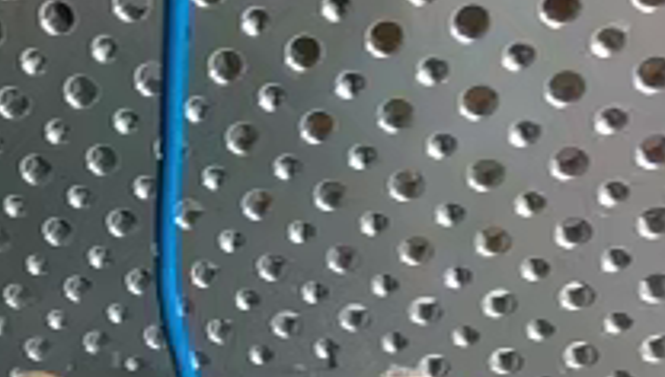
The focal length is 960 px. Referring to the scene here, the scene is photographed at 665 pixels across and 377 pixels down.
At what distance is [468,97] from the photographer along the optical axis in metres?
0.25

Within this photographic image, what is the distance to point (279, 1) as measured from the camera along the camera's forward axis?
239mm

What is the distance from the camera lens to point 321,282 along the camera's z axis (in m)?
0.28

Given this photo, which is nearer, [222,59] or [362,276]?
[222,59]

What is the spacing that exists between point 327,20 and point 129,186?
2.81 inches

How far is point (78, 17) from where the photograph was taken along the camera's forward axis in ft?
0.80

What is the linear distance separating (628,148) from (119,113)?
0.426ft

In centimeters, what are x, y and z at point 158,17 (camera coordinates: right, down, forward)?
(-4.4, -4.3, 24.2)

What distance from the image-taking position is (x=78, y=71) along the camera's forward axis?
24.9 centimetres

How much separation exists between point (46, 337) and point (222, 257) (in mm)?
65

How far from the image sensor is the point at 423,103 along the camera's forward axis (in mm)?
249

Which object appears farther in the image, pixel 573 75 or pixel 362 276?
pixel 362 276

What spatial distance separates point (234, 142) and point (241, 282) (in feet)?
0.14

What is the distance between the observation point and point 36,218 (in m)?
0.27

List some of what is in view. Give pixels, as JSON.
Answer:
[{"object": "blue cable", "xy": [174, 148]}]

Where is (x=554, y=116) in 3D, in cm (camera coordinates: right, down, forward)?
(5.4, -1.7, 24.9)

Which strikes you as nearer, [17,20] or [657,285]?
[17,20]

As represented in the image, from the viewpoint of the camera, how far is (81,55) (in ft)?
0.81
